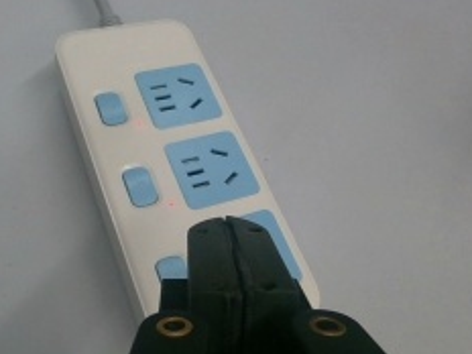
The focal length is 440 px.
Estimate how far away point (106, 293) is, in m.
0.20
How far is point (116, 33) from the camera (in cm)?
22.0
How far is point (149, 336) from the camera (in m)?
0.07
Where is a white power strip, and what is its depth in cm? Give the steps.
Pixel: (169, 159)
Endpoints: (97, 202), (249, 150)
Apparent size = sqrt((249 - 97)**2 + (202 - 150)**2) = 161 px
Actual size ~ 7.3 cm
Distance = focal length * actual size / apparent size = 440 * 7.3 / 161 = 20.0 cm
